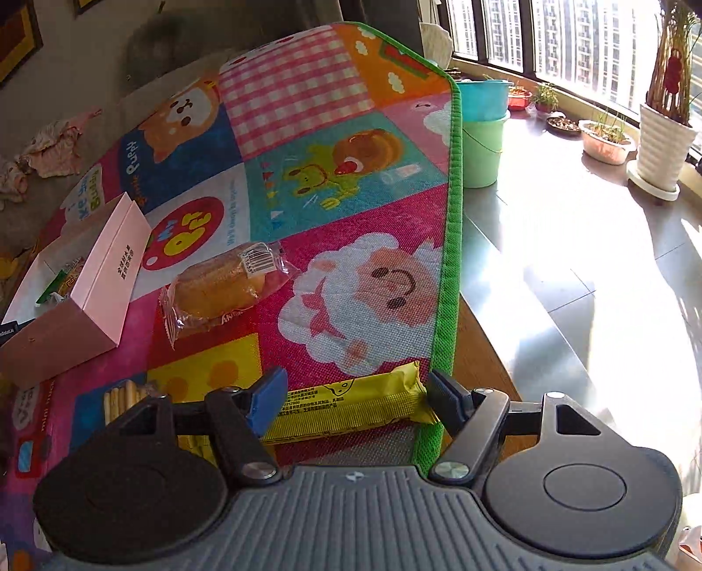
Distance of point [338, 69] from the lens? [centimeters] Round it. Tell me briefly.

The z-distance from the camera to point [338, 69] is 39 cm.

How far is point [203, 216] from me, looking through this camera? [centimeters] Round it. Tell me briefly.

The estimated depth of point [203, 216] from the camera is 35 cm.

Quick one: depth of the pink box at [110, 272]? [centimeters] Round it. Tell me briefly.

The distance between the lens and the pink box at [110, 272] is 25 cm.

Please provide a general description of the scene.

A two-fingered gripper is positioned over a colourful cartoon mat with a green border, with a yellow packet between its fingers. A wrapped bread roll and an open pink box also rest on the mat. Beyond it, potted plants and stacked buckets stand near bright windows overlooking tall buildings.

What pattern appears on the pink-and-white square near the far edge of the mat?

A gingham check

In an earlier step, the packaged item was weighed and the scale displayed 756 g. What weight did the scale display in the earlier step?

The scale displayed a weight of 756 g.

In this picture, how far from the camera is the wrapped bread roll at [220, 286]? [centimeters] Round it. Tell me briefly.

Measured from the camera, the wrapped bread roll at [220, 286] is 20 cm away.

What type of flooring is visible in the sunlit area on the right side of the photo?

The sunlit area has a floor of grey tiles.

